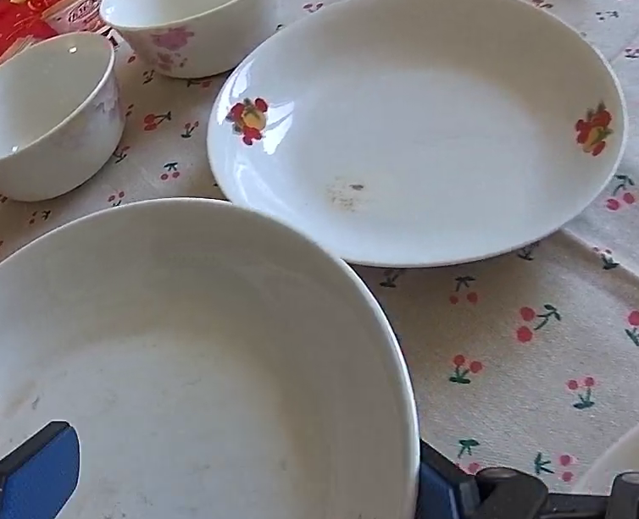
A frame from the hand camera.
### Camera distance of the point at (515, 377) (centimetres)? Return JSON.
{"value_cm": 21.4}

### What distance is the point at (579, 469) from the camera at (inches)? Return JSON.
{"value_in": 7.4}

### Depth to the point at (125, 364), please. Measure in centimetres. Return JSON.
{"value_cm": 17.0}

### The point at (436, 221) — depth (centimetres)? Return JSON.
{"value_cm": 25.9}

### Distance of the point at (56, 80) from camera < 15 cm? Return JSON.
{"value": false}

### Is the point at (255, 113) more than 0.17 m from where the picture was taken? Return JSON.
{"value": true}

